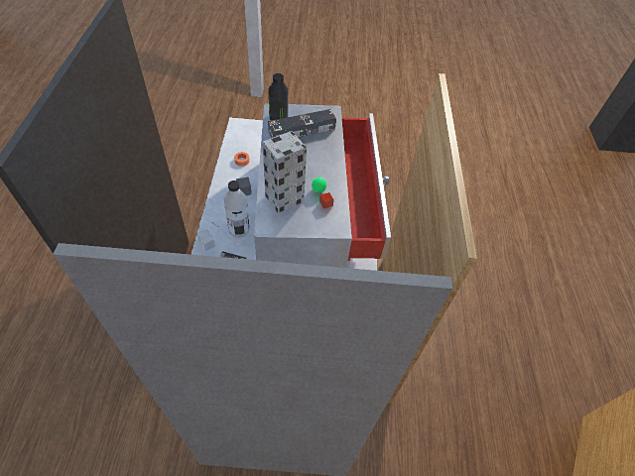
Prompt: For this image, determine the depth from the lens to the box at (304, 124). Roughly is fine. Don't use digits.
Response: one hundred thirty-two centimetres

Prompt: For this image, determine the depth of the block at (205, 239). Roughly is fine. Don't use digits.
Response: one hundred thirty-five centimetres

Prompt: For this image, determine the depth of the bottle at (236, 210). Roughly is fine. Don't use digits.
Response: one hundred thirty centimetres

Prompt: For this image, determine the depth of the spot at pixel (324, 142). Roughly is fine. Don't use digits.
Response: one hundred thirty-four centimetres

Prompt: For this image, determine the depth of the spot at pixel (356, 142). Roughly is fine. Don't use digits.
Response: one hundred fifty-one centimetres

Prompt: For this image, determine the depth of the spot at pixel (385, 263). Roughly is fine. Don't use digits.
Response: two hundred thirty-three centimetres

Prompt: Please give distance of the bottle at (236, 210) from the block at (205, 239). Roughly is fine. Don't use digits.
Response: fourteen centimetres

